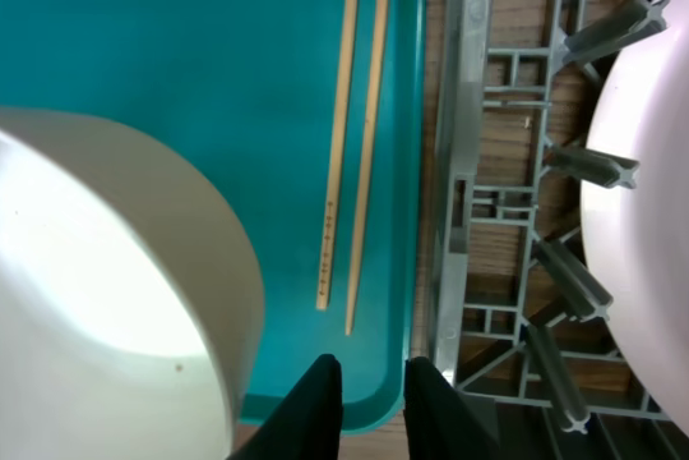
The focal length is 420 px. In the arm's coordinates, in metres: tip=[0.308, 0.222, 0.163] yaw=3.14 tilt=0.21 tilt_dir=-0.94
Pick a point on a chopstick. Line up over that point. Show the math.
Chopstick: at (379, 36)
Where the gripper would land: (406, 222)
Error right in the image: about -0.017 m
Error up in the image: about 0.103 m
Image right, in the arm's axes = (cos(yaw), sin(yaw)) = (cos(3.14), sin(3.14)) = (-1.000, 0.002)
Image up, in the arm's axes = (-sin(yaw), cos(yaw)) = (-0.002, -1.000)
Move = error right * image right + error up * image up = -0.017 * (-1.000, 0.002) + 0.103 * (-0.002, -1.000) = (0.017, -0.103) m
Goal = tip + move = (0.308, 0.222) + (0.017, -0.103) = (0.325, 0.119) m
Distance to move = sqrt(0.017^2 + (-0.103)^2) = 0.104 m
Lined up already (within 0.02 m)? 0.104 >= 0.02, so no
